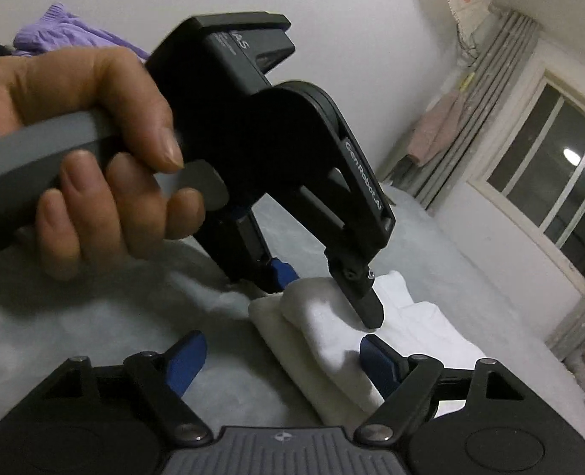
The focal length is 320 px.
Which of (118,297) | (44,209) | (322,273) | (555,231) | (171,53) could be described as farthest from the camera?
(555,231)

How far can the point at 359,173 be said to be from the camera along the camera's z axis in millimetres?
129

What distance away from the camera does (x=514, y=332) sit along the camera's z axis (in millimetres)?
717

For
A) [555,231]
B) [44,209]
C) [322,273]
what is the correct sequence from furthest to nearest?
[555,231], [322,273], [44,209]

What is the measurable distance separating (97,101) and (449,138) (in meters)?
2.551

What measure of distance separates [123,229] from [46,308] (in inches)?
2.60

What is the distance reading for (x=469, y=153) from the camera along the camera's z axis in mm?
2228

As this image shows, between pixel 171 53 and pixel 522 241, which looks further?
pixel 522 241

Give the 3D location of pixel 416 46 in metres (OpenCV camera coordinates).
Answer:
(0.880, -1.378, 1.846)

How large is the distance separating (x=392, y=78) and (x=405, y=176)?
32.23 inches

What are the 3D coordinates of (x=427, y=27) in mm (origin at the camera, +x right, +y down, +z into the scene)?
(962, -1517, 1761)

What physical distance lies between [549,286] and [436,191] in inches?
47.98

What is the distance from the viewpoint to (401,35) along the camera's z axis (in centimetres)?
170.9

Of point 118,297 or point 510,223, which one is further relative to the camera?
point 510,223

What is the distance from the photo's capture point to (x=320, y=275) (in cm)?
31.6

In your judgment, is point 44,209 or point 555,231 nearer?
point 44,209

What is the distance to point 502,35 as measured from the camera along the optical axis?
1.940 m

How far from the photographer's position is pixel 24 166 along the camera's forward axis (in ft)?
0.252

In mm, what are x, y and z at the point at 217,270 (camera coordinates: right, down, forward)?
(-54, 23, 226)

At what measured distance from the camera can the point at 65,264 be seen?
0.095 m

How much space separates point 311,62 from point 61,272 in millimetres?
1734

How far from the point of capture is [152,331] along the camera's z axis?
0.494ft

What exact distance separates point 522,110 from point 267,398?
9.842 ft
